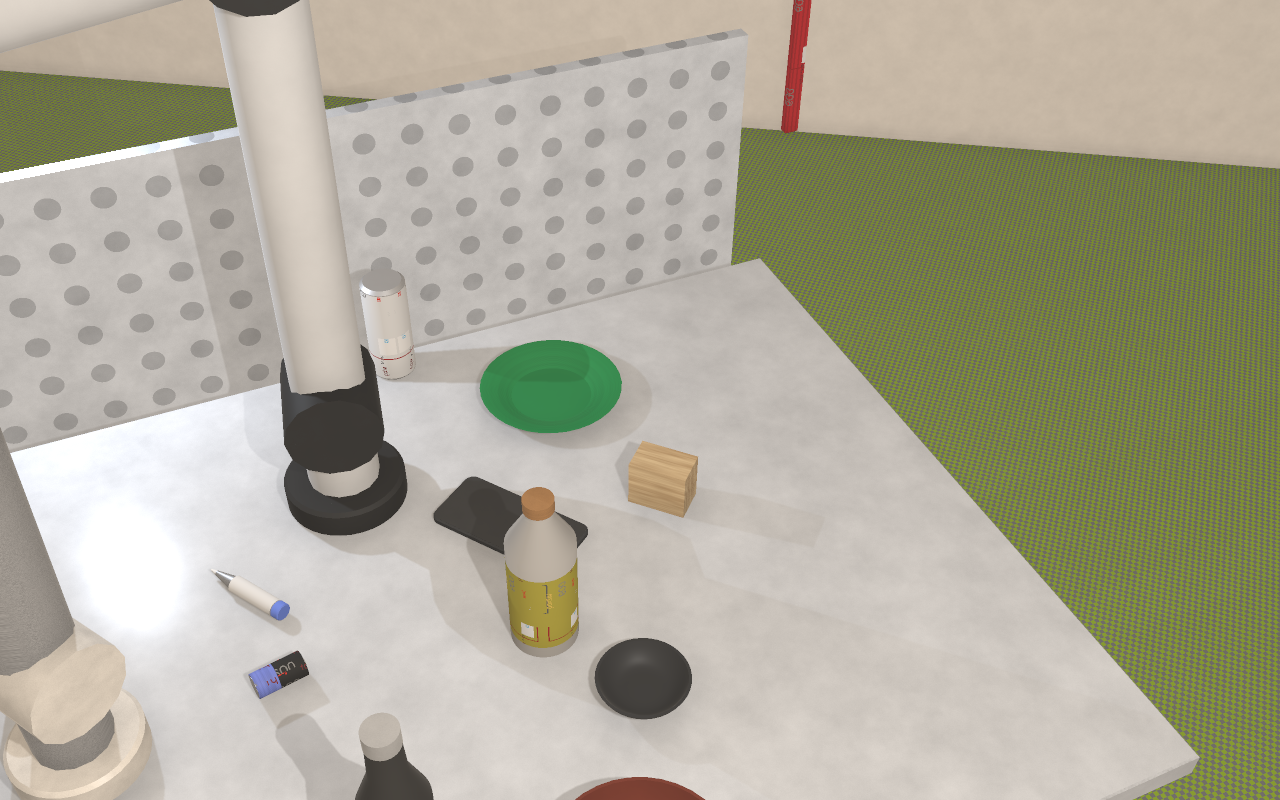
The distance between the lens and the battery near (278, 674) is one hundred twenty-three centimetres.
The direct distance between the marker near (254, 595) and the can near (388, 323) works out to thirty-seven centimetres.
The distance from the camera to the point at (1263, 93) exceeds that to the marker near (254, 595) by two hundred twenty-six centimetres.
